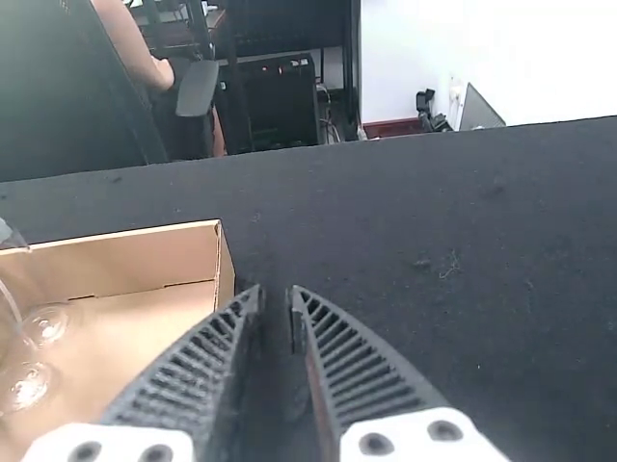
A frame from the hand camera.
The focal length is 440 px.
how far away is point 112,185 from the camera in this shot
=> The depth is 38.8 centimetres.
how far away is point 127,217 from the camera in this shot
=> The depth is 35.4 centimetres.
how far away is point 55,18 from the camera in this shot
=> The depth is 48.6 centimetres.
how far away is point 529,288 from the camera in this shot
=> The depth is 25.7 centimetres.
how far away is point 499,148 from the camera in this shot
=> The depth is 34.3 centimetres.
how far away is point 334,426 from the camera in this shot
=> The depth is 8.4 centimetres.
